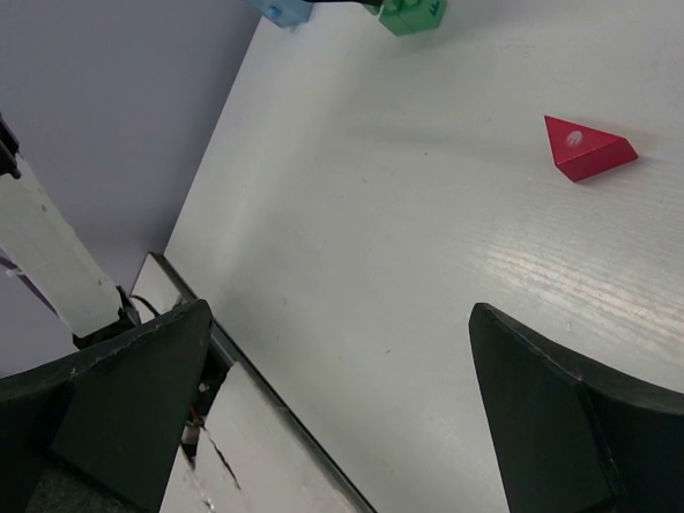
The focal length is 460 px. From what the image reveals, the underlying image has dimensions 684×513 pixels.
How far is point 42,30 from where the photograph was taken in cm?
66.0

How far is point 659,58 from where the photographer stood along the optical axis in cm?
28.0

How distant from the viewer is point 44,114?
694 mm

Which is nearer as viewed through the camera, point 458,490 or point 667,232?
point 667,232

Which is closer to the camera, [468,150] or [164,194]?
[468,150]

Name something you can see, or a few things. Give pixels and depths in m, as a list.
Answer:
- held green block (415, 8): 0.429 m

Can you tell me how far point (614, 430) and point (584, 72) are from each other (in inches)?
12.83

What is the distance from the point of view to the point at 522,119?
1.128ft

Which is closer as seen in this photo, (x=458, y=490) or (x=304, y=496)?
(x=458, y=490)

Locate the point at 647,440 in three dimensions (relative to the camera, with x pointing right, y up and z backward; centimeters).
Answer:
(3.9, -2.4, -5.7)

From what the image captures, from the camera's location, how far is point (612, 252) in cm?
27.3

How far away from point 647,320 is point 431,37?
0.33 meters

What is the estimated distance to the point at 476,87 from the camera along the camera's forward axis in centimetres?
38.6

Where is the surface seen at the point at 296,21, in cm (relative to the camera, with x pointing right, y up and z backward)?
(-6.6, 34.3, -65.7)

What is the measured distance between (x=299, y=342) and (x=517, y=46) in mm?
340

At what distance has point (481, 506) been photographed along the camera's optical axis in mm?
293

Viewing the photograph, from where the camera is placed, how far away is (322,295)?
0.47 meters

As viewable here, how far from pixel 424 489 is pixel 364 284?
0.18 meters
